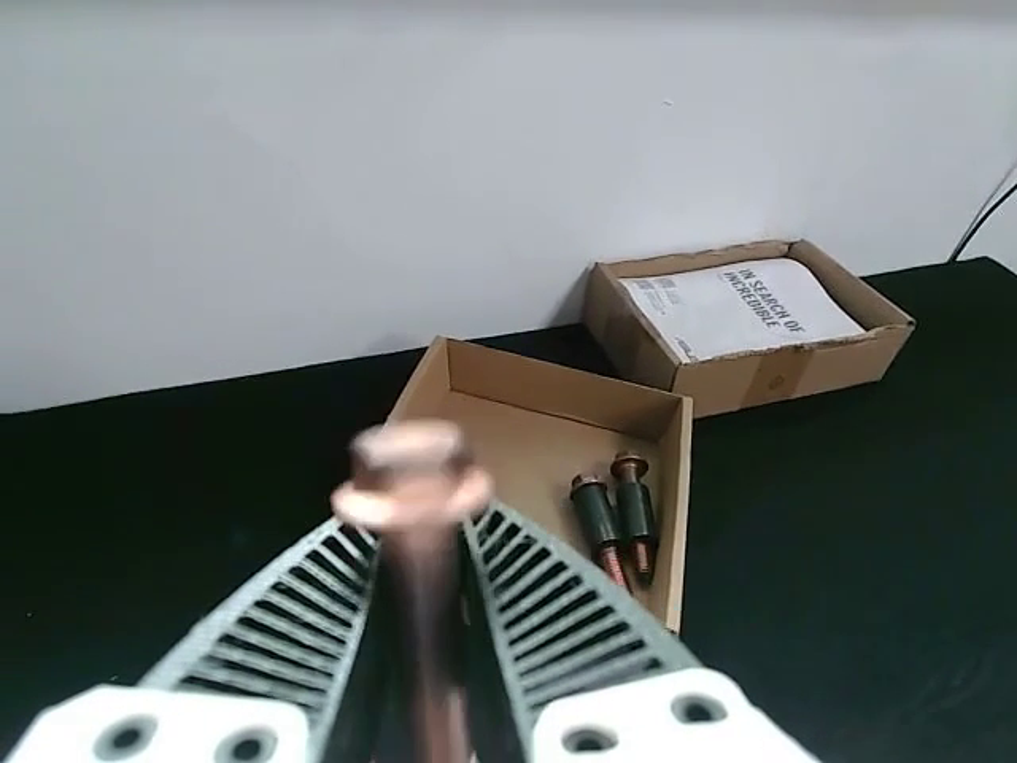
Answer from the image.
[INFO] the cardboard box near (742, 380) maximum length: 20.8 cm
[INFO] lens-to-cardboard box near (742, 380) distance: 45.8 cm
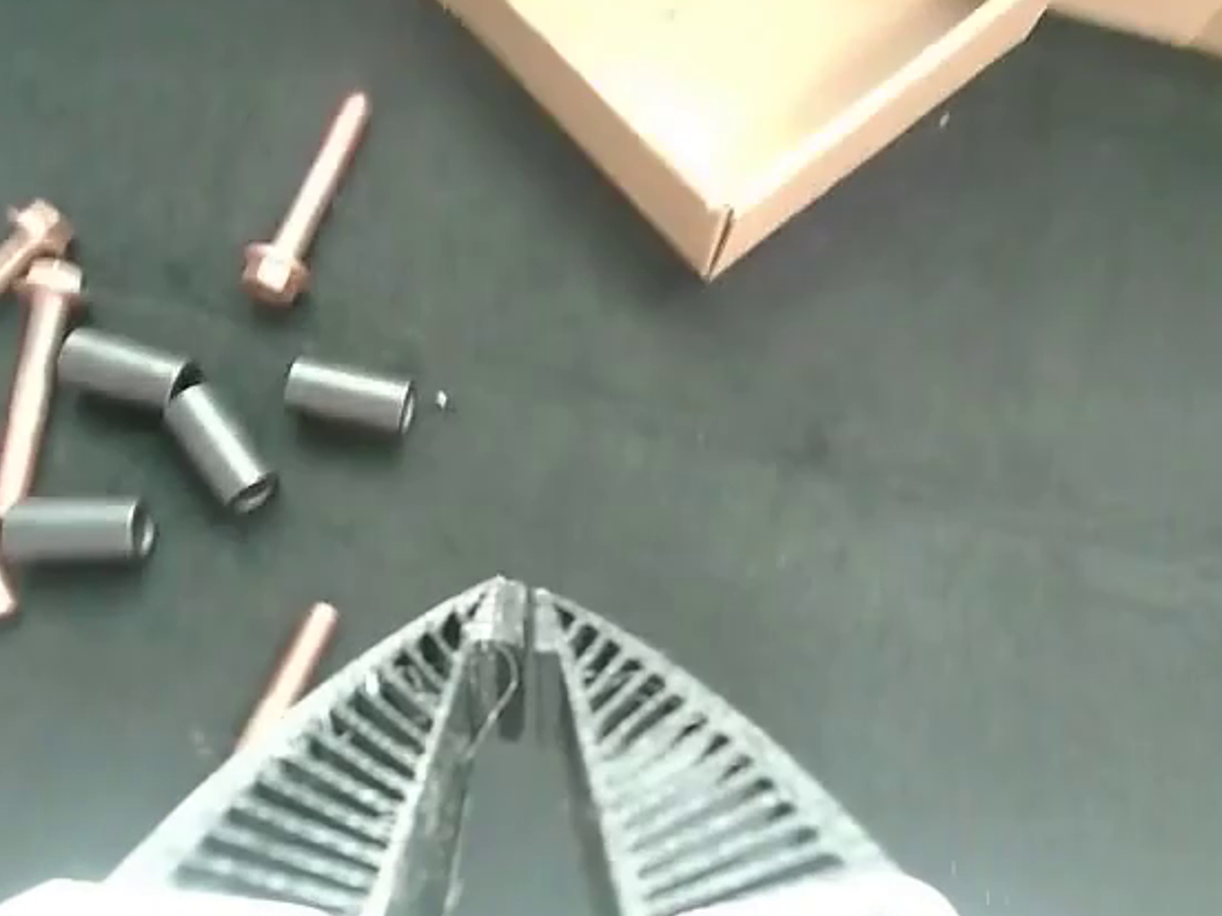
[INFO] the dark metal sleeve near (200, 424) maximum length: 4.0 cm
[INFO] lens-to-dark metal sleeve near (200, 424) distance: 29.2 cm
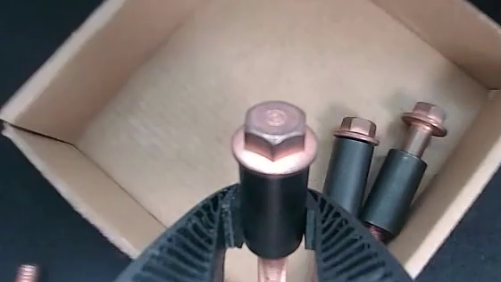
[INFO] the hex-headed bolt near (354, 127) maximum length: 1.6 cm
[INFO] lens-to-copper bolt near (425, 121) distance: 18.3 cm
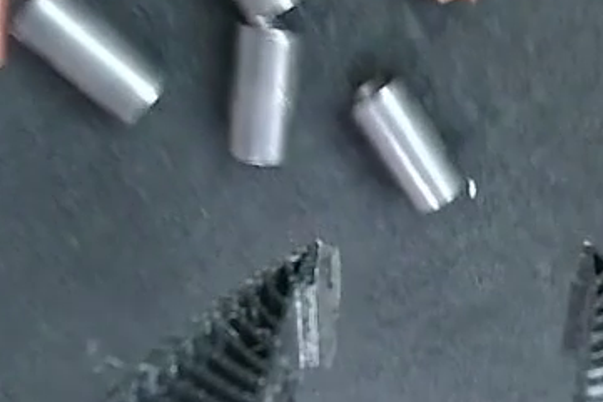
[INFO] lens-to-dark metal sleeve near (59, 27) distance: 19.6 cm
